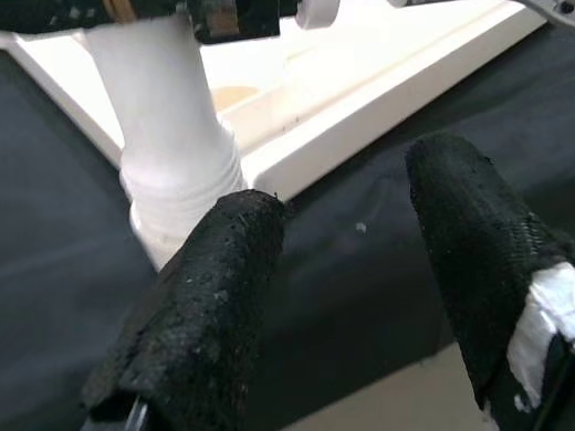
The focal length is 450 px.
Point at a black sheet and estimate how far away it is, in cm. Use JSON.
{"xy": [570, 111], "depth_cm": 28.2}
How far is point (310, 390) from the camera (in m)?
0.23
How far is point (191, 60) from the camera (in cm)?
13.9
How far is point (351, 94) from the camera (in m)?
0.26
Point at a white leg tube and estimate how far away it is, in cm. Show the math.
Location: (179, 155)
Edges: (124, 149), (221, 125)
Apparent size = √((221 − 124)² + (149 − 125)²) = 100 px
True size ≈ 3.5 cm
Distance from the camera = focal length × true size ÷ apparent size = 450 × 3.5 ÷ 100 = 15.8 cm
